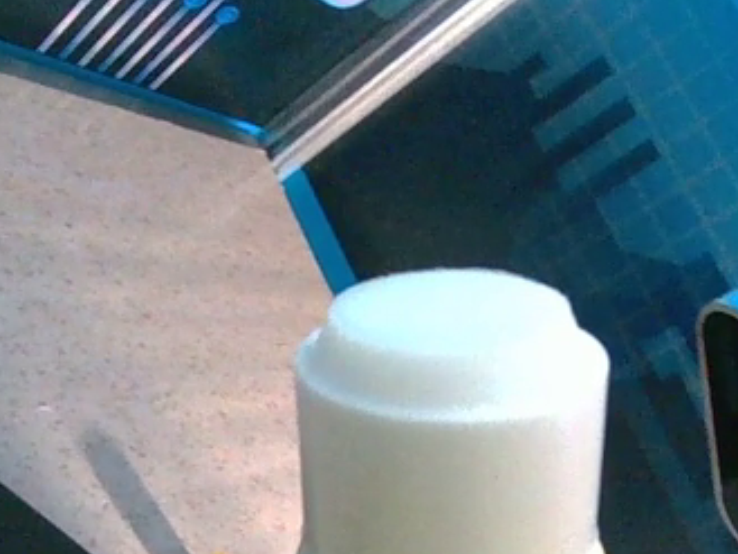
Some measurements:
farther object (point column 243, row 135 | point column 63, row 317)	Point column 243, row 135
camera range to point column 667, row 449	27.9 inches
point column 640, row 151 / point column 279, row 525 distance	17.0 inches
dist point column 667, row 449 to point column 243, row 135	19.0 inches
point column 501, row 59 camera distance	32.0 inches
depth of point column 420, row 48	32.6 inches
point column 640, row 151 depth (from camera)	29.2 inches
